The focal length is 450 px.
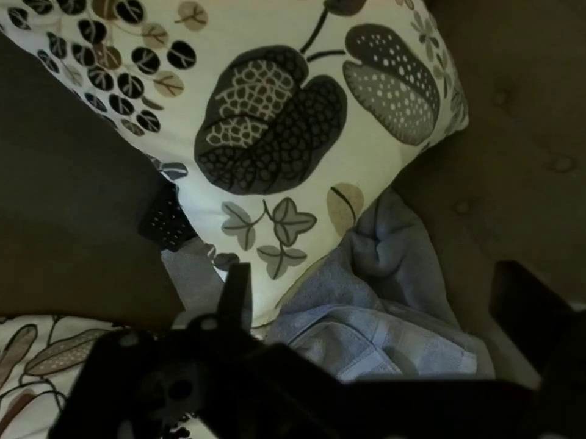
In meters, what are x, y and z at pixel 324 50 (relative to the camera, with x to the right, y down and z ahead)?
(0.026, -0.138, 0.367)

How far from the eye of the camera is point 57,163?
0.517 metres

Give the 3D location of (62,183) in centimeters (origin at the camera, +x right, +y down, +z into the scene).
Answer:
(-27.0, -4.2, 52.3)

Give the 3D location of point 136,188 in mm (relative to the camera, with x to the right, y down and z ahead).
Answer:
(-192, -39, 548)

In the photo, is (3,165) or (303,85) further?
(3,165)

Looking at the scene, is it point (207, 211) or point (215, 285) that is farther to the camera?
point (215, 285)

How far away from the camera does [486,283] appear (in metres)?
0.586

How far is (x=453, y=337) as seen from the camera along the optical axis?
0.552 metres

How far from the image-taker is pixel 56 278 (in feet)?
1.779

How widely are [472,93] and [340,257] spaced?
0.300m

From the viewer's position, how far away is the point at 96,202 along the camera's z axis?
0.537 m

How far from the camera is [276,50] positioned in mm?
350

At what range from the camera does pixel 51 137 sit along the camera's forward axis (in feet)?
1.674

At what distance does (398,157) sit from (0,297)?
0.484 meters

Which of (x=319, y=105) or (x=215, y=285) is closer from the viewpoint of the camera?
(x=319, y=105)

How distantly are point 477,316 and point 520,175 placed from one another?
0.626 ft

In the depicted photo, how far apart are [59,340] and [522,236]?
581 millimetres

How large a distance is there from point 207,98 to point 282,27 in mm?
82

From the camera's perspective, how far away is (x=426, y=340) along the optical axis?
0.547m

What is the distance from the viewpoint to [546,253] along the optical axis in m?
0.547

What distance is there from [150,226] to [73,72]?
0.703 feet
